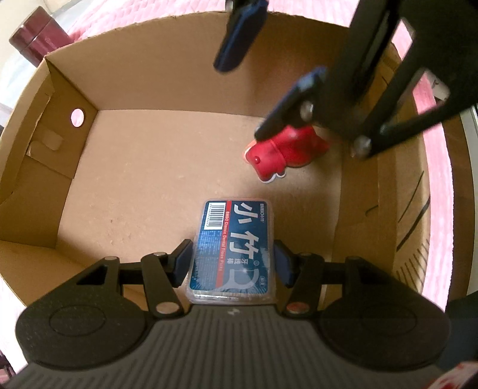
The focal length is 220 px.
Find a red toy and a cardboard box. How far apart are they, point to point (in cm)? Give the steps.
Red toy: pixel (294, 147), depth ≈ 18.1 cm
Cardboard box: pixel (123, 184), depth ≈ 23.2 cm
Offset across the image ≈ 17.8 cm
Depth offset = 23.2 - 18.1 = 5.1 cm
Distance = sqrt(offset across the image^2 + depth offset^2) = sqrt(17.8^2 + 5.1^2) = 18.5 cm
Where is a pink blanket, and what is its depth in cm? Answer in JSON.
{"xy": [337, 11], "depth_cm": 26.4}
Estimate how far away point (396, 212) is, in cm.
8.8
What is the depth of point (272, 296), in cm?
11.5
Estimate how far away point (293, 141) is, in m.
0.178
